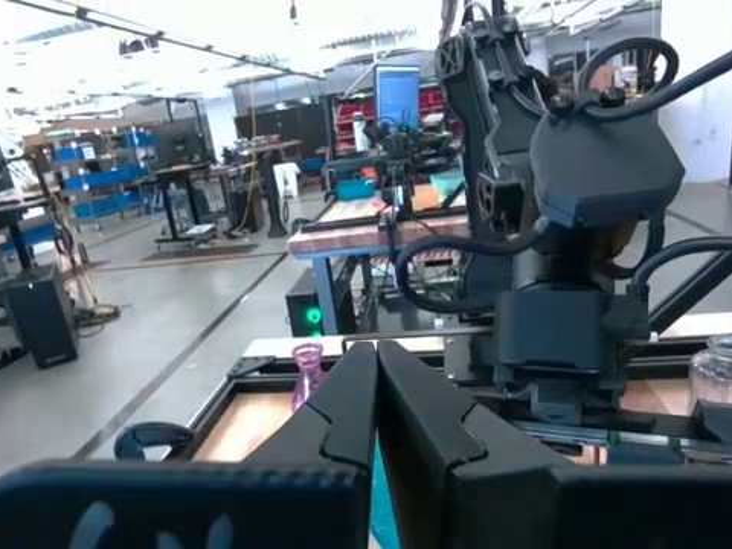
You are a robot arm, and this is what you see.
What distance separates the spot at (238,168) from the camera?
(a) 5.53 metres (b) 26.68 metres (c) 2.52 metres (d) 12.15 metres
a

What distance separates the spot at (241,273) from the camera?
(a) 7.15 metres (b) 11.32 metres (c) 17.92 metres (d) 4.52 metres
d

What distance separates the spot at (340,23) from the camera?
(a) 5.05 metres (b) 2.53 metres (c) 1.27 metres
a

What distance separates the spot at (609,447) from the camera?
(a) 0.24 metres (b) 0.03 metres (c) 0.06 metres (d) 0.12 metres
a

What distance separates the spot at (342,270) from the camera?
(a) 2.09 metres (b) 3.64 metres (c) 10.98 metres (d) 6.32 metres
a

